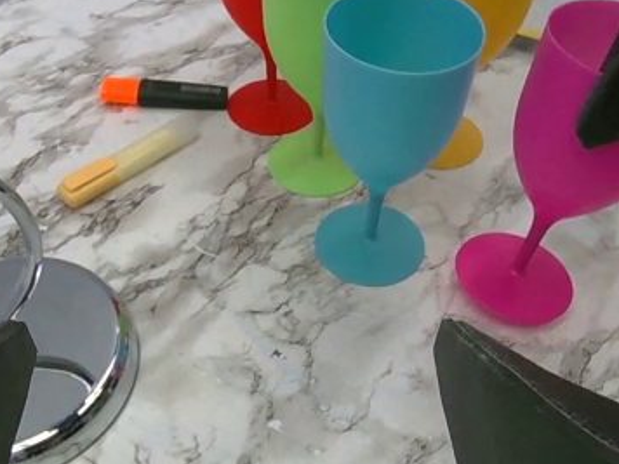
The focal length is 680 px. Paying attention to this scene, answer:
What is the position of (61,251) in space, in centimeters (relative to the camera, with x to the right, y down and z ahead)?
(-17.0, 1.3, 45.7)

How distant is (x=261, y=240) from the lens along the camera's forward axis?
47.0cm

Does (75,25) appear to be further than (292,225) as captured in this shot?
Yes

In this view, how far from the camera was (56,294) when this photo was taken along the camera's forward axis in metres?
0.41

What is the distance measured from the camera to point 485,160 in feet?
1.76

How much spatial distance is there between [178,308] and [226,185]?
0.12 m

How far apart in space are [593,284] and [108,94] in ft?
1.30

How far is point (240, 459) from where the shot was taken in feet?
1.19

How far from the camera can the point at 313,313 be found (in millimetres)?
430

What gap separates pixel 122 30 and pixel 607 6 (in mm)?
452

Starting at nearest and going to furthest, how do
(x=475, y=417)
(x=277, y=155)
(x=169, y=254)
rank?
(x=475, y=417), (x=169, y=254), (x=277, y=155)

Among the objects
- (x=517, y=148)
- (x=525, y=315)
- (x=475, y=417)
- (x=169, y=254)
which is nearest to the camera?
(x=475, y=417)

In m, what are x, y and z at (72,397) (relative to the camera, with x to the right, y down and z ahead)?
(-0.130, 0.090, 0.362)

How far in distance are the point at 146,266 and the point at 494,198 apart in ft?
0.83

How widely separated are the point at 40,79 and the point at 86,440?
36.1 cm

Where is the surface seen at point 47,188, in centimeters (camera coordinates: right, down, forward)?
(-19.6, -3.3, 49.9)

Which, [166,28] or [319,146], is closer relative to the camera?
[319,146]

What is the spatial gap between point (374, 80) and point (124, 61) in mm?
358

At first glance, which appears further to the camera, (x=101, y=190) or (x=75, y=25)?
(x=75, y=25)

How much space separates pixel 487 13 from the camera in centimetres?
43.0

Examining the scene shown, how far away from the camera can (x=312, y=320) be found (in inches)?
16.80

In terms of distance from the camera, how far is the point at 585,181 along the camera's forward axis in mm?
342

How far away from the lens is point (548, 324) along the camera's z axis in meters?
0.43
